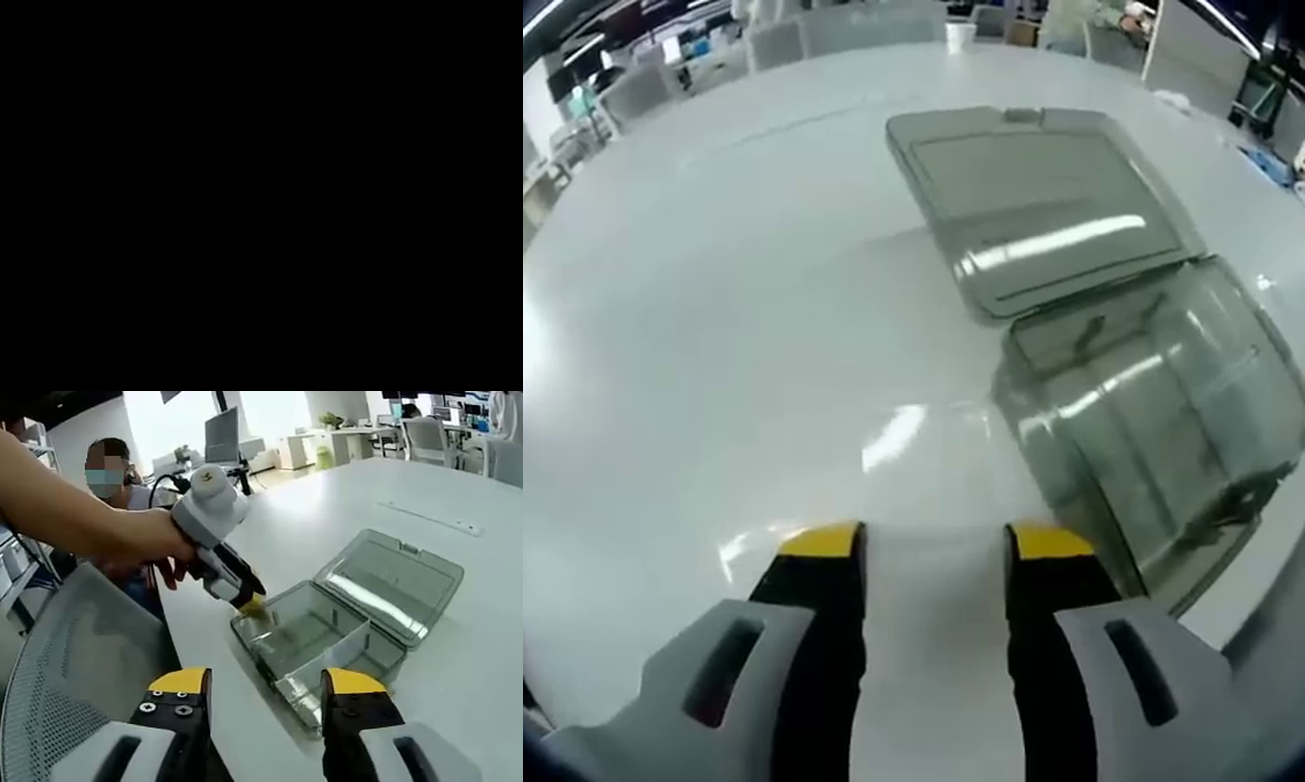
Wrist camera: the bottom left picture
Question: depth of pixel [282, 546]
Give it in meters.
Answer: about 0.510 m

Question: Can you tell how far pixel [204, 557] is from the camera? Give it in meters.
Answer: about 0.262 m

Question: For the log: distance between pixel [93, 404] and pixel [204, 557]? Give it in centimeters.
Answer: about 454.1 cm

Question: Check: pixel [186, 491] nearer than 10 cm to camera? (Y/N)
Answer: N

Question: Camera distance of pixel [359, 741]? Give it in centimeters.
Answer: about 5.8 cm

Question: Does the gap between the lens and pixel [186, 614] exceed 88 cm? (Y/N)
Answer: N

